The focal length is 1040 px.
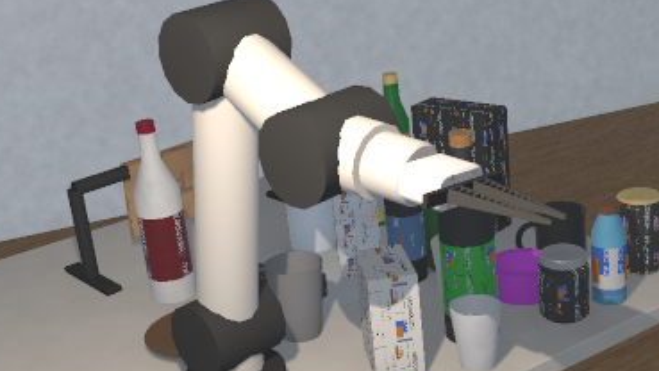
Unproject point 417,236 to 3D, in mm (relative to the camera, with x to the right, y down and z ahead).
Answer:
(137, 80, 1650)

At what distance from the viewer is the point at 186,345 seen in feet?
4.475

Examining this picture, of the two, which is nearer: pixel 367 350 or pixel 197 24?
pixel 197 24

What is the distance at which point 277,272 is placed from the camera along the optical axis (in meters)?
1.548

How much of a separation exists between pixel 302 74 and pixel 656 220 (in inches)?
28.01

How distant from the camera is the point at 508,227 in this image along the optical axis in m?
1.850

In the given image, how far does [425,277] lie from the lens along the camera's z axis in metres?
1.684

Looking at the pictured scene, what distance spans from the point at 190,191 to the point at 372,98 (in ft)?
2.909

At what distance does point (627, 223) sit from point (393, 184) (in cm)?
70.2

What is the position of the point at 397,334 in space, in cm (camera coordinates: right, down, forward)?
(8.9, 19.6, 137.3)

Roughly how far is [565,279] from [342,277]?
39.7 cm

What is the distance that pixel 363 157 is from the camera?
1039mm

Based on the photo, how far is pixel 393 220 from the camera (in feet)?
5.387

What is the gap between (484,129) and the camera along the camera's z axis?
175.8cm

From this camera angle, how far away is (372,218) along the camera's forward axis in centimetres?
169.1
